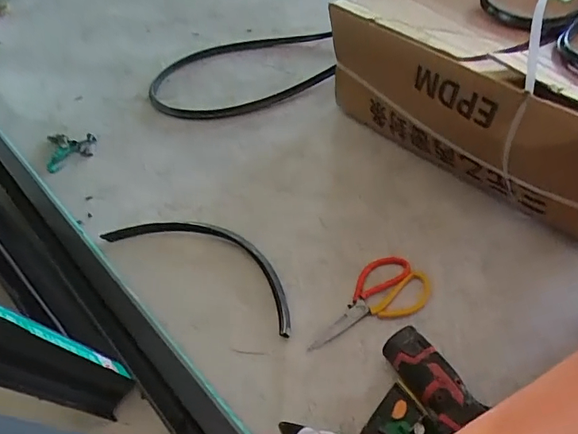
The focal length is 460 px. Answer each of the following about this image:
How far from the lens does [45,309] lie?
67.5 centimetres

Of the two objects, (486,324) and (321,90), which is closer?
(486,324)

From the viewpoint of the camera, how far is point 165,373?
570 millimetres

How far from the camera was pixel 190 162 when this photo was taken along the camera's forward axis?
0.939 metres

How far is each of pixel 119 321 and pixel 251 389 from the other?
203 mm

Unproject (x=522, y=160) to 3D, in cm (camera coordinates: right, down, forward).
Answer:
(32.3, -7.7, 61.8)

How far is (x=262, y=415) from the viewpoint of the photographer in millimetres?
561

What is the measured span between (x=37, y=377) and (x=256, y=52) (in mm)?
970

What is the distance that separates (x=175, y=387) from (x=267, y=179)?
1.396ft

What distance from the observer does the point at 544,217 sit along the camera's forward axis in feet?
2.221

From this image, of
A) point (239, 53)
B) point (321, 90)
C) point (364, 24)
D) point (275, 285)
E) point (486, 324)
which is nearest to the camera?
point (486, 324)

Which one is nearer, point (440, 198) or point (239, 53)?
point (440, 198)

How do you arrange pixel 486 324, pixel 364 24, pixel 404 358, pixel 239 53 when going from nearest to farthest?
1. pixel 404 358
2. pixel 486 324
3. pixel 364 24
4. pixel 239 53

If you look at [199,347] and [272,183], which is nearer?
[199,347]

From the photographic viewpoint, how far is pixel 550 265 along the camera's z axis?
0.652 m

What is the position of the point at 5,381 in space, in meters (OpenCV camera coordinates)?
(-0.275, 0.160, 0.462)

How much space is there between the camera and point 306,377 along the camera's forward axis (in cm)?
59.1

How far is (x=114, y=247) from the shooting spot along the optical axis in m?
0.801

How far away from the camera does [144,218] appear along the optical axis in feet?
2.684

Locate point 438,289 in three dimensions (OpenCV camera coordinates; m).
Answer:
(0.218, 0.106, 0.655)

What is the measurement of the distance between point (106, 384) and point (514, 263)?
0.584m

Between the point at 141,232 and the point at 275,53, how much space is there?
637mm

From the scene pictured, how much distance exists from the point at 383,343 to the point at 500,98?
0.371m
